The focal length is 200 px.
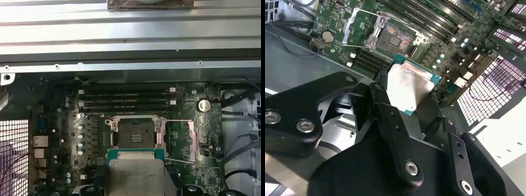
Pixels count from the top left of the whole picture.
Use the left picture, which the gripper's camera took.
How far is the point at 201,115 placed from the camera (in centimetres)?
34.0

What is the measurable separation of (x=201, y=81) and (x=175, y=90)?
47mm

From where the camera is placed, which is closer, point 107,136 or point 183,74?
point 183,74

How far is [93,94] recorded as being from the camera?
1.109 feet

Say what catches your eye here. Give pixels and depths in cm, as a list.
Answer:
- cpu cover [182,136]: 33.7 cm

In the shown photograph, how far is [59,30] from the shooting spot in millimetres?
371

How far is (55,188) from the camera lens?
0.326 metres

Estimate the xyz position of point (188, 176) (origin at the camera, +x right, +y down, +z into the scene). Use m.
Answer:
(0.094, 0.128, 0.333)

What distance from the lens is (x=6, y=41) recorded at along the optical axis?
36.4 centimetres

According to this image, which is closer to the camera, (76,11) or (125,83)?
(125,83)

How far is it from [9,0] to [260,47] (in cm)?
46.5

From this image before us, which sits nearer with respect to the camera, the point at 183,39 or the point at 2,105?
the point at 2,105

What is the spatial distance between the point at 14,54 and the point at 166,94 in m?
0.229

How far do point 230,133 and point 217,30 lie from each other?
0.184m

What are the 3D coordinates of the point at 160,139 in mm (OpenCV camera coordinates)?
(48, 67, 328)

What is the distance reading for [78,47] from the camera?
0.367 metres

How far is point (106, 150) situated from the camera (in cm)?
33.3

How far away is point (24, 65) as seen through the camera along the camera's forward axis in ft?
0.632
